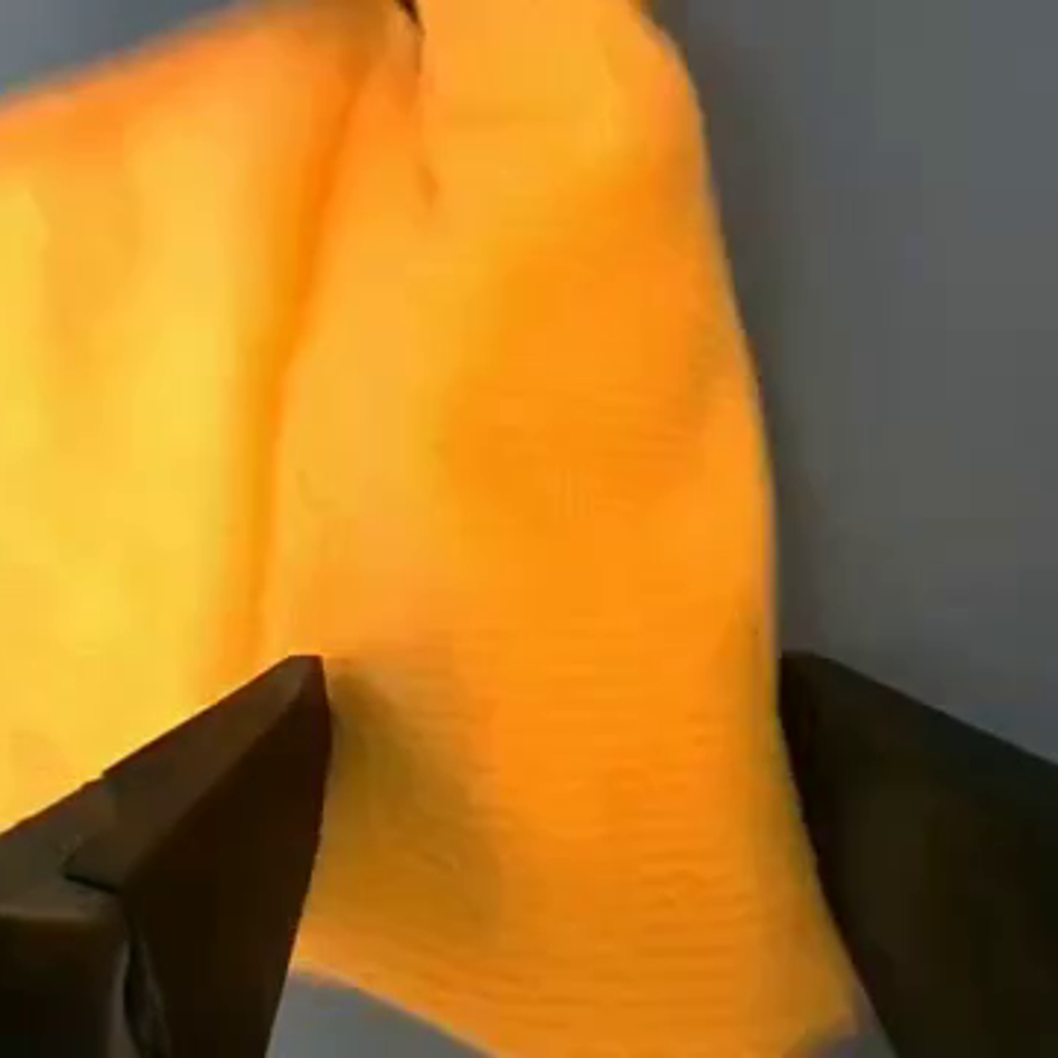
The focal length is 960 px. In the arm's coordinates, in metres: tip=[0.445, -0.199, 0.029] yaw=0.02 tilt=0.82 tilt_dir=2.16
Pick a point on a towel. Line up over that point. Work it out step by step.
Towel: pixel (512, 530)
Going straight down, the gripper lands at: (549, 703)
Error right in the picture ≈ -0.002 m
Error up in the picture ≈ 0.020 m
Picture right, in the arm's axes = (cos(yaw), sin(yaw)) = (cos(0.02), sin(0.02)) = (1.000, 0.020)
Picture up, in the arm's axes = (-sin(yaw), cos(yaw)) = (-0.020, 1.000)
Move = error right × picture right + error up × picture up = -0.002 × (1.000, 0.020) + 0.020 × (-0.020, 1.000) = (-0.002, 0.020) m
Goal = tip + move = (0.445, -0.199) + (-0.002, 0.020) = (0.443, -0.179) m
Length of the move = √((-0.002)² + 0.020²) = 0.02010 m
Lined up to begin with (within 0.02 m)? 0.02010 ≥ 0.02, so no
